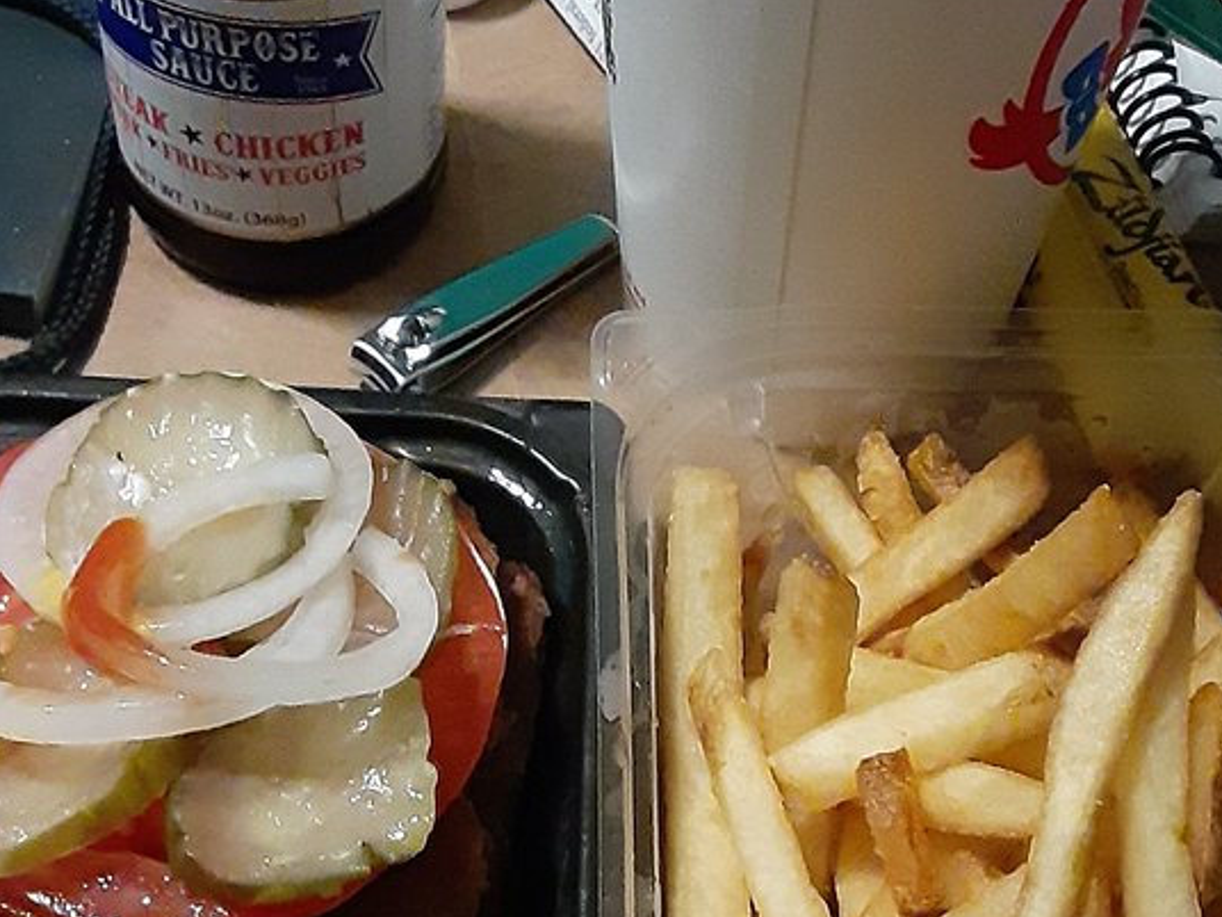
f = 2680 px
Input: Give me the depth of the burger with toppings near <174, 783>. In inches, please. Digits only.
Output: 13.7
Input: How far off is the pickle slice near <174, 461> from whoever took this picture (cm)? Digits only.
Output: 36.4
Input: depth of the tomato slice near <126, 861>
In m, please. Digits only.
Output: 0.350
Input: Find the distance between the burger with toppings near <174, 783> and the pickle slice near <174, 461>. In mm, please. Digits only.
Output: 45
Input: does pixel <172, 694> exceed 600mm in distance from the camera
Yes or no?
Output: No
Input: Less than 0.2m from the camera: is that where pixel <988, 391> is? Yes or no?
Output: No
